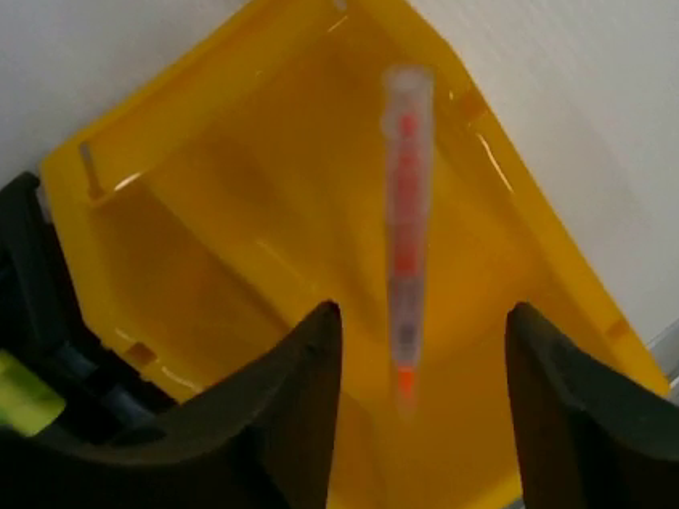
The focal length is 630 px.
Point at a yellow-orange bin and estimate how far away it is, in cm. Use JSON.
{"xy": [219, 206], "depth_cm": 23.9}
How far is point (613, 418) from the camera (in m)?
0.08
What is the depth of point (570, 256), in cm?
19.1
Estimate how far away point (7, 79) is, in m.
0.21
